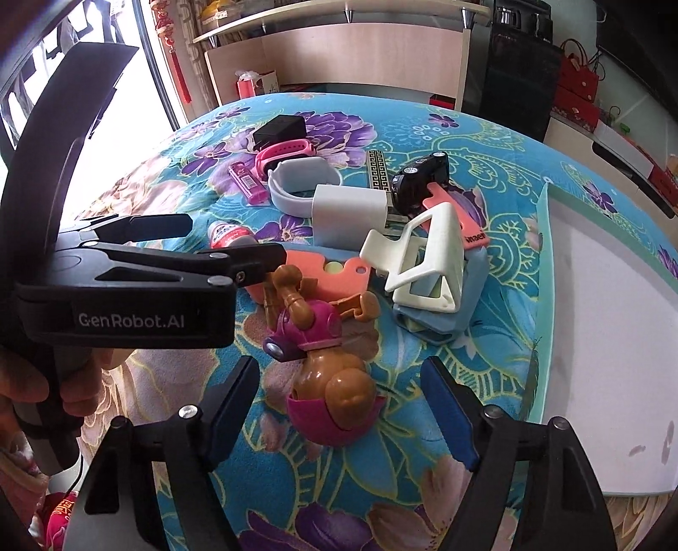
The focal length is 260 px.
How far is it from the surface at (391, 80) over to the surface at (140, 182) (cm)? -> Roughly 138.1cm in a straight line.
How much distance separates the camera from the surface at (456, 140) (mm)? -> 246mm or so.
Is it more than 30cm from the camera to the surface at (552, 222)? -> nope
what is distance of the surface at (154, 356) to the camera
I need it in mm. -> Roughly 132mm.
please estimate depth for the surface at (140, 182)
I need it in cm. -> 25.4cm or so.
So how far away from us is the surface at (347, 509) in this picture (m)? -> Depth: 0.086m.
